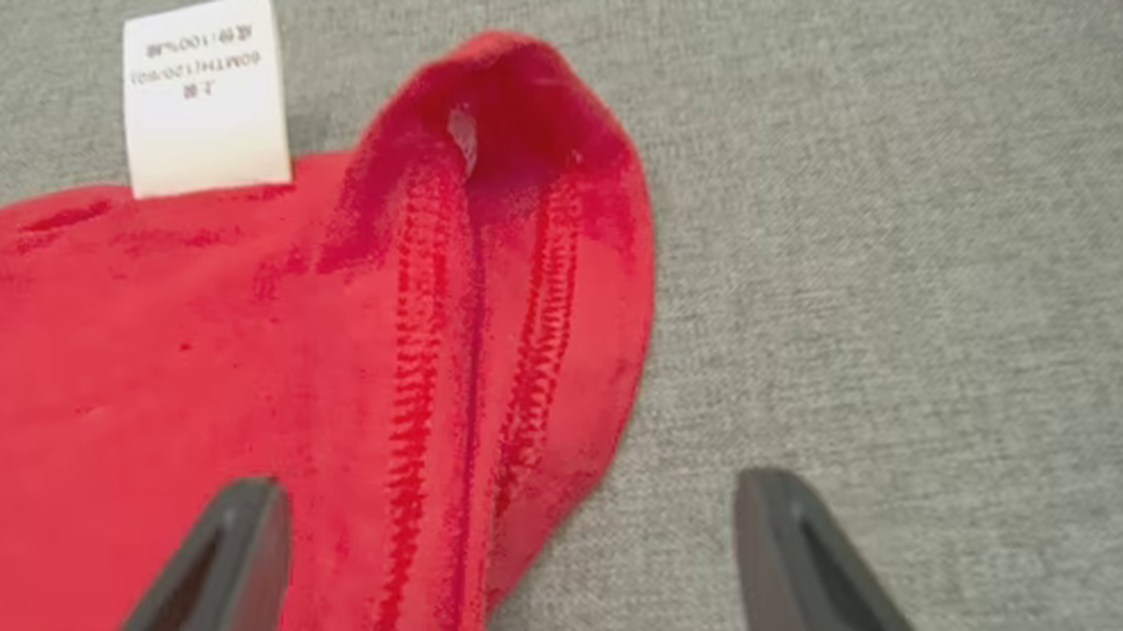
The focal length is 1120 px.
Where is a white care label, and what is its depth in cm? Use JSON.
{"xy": [203, 78], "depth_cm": 18.3}
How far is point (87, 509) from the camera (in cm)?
16.0
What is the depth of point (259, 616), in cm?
9.5
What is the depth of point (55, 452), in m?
0.167
